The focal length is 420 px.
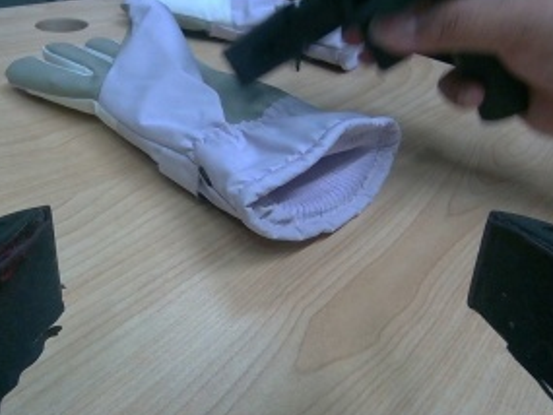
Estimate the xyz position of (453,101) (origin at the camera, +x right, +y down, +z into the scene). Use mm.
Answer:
(94, -57, 240)

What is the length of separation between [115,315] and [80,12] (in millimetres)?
412

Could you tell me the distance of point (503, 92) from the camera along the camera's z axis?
0.226 metres

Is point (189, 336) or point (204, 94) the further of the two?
point (204, 94)

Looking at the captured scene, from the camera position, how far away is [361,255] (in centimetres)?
19.5

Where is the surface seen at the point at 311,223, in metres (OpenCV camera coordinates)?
(0.015, 0.007, 0.193)

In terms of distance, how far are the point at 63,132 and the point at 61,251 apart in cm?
10.4

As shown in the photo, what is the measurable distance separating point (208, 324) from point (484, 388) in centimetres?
9.6

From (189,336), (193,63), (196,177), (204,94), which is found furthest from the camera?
(193,63)

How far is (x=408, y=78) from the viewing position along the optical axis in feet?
1.270

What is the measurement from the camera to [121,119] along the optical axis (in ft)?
0.702

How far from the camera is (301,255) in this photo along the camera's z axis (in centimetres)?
18.9

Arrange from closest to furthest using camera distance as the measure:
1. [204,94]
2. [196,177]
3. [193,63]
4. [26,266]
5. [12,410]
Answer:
[26,266], [12,410], [196,177], [204,94], [193,63]

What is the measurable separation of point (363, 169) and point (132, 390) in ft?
0.500

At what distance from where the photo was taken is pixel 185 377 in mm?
134

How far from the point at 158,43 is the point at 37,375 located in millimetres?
183

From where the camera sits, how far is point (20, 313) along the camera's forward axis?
0.069 m

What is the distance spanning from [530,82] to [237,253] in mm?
161

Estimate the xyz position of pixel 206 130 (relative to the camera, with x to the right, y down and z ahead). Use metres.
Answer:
(-0.033, -0.035, 0.192)

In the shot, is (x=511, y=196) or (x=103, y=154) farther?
(x=511, y=196)

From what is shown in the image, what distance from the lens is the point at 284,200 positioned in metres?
0.187

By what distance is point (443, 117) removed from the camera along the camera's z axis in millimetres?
331

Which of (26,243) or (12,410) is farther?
(12,410)
